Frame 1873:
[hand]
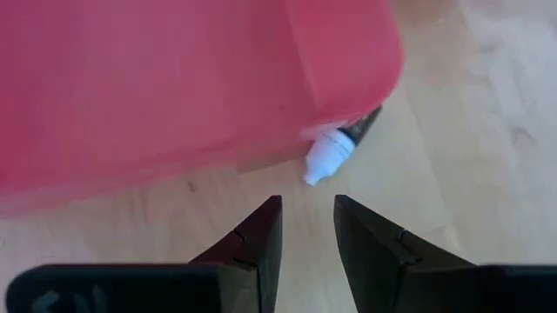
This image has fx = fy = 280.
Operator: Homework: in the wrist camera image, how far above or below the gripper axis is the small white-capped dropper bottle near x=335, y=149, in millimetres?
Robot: up 15 mm
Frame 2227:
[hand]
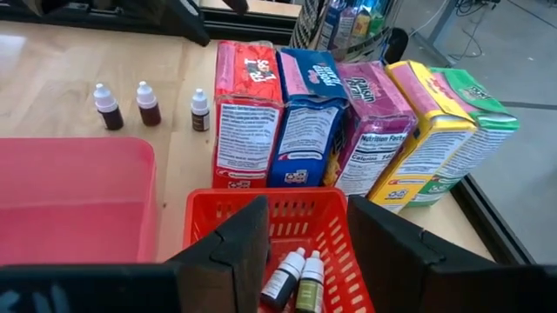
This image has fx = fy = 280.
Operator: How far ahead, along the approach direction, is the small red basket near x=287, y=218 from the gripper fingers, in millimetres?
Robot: 95 mm
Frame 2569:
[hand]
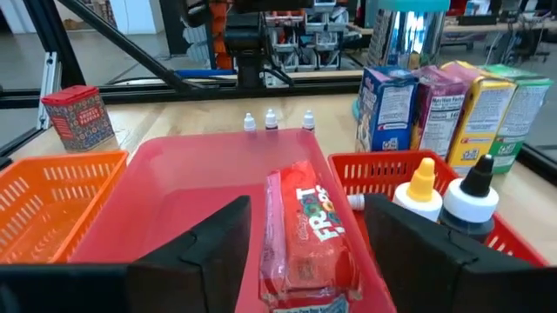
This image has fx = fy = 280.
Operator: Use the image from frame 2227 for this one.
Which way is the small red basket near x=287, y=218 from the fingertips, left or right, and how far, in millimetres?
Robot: left 5 mm
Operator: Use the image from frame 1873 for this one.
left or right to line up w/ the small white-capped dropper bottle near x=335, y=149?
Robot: right
